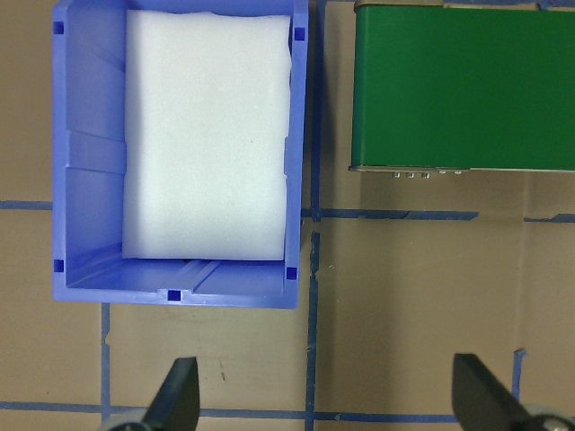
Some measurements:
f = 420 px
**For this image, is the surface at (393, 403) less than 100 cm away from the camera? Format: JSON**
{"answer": true}

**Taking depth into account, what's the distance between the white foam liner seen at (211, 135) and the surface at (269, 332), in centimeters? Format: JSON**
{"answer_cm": 23.2}

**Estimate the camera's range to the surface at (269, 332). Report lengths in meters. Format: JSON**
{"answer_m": 0.481}

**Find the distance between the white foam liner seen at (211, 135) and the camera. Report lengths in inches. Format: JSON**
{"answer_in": 17.1}

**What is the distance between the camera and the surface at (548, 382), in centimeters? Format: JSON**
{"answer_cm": 48.0}

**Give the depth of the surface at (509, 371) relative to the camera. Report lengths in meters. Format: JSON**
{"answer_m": 0.480}

